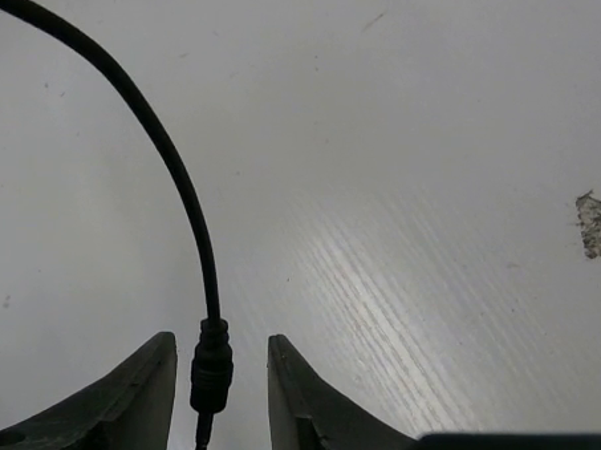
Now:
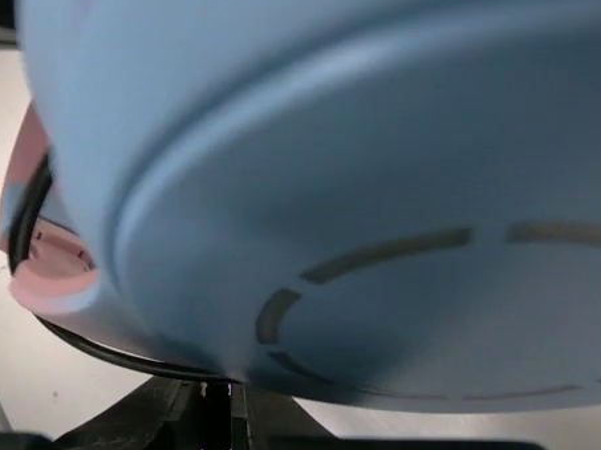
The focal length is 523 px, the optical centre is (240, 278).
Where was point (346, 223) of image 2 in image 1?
out of view
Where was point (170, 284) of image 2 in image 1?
out of view
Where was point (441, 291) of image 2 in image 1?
out of view
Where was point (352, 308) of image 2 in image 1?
out of view
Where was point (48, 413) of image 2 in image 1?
out of view
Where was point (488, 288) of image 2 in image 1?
out of view
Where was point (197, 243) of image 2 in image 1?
out of view
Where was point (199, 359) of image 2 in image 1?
on the gripper
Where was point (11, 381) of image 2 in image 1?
out of view
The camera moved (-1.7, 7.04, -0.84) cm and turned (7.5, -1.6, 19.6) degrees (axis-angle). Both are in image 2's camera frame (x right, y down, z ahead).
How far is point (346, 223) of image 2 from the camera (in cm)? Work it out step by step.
Match in image 1: out of view, so can't triangulate
Depth by eye ~ 5.9 cm
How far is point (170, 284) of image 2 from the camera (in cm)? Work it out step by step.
Match in image 1: out of view, so can't triangulate
Depth by eye ~ 6.8 cm
